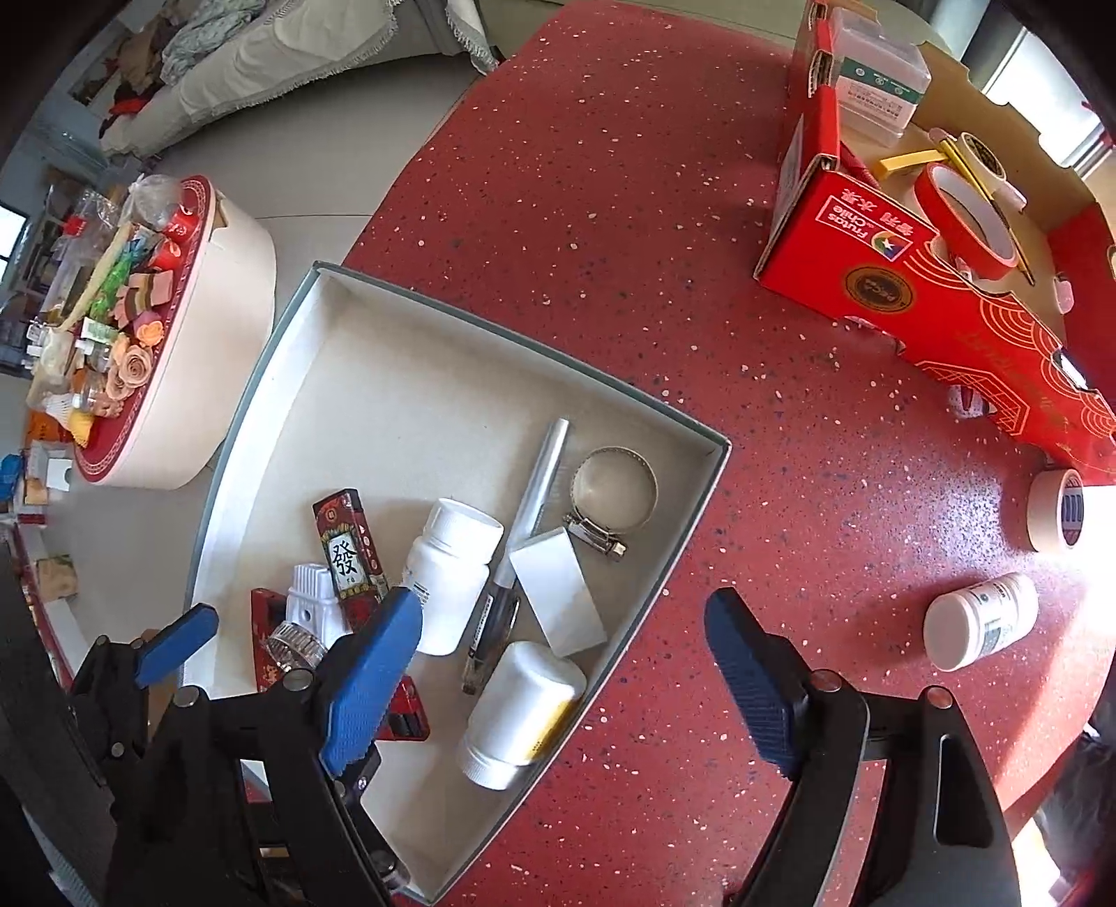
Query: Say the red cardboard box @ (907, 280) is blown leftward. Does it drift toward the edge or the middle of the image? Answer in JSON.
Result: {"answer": "the middle"}
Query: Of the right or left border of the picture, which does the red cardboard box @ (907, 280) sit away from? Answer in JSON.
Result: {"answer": "left"}
